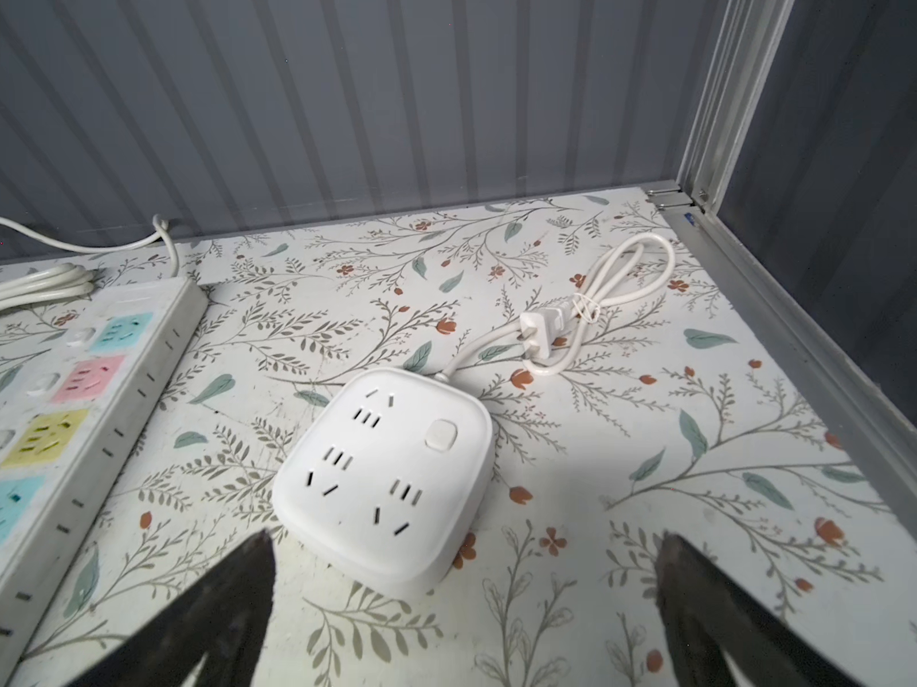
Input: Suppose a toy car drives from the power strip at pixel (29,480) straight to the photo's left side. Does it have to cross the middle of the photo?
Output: no
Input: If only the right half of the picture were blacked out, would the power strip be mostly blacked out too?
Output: no
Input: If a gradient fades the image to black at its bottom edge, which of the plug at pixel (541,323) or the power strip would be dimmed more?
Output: the power strip
